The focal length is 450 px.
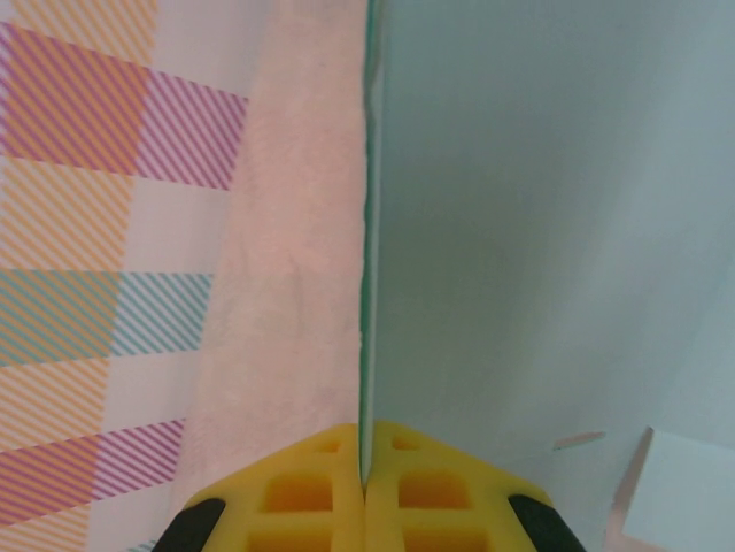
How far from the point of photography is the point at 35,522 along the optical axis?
44.0 cm

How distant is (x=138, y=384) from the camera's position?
17.80 inches

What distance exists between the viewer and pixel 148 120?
0.37 metres

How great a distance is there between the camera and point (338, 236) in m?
0.30

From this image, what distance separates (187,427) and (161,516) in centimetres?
14.9

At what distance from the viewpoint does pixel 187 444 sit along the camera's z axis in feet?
1.57

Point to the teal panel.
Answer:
(540, 230)

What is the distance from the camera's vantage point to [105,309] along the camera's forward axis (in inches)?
15.93

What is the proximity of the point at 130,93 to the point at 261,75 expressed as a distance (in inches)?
4.11

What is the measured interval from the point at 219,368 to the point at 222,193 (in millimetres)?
166

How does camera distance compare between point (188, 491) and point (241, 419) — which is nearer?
point (241, 419)

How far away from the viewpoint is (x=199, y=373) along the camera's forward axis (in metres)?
0.46

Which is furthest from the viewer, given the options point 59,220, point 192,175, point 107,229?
point 192,175

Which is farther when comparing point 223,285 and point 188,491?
point 188,491

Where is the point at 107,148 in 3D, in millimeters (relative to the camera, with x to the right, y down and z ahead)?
(-203, -103, 358)

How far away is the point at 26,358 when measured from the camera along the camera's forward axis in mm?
379

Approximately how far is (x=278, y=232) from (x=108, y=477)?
338mm

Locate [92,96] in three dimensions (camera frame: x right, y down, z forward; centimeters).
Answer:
(-20.4, -13.7, 33.9)
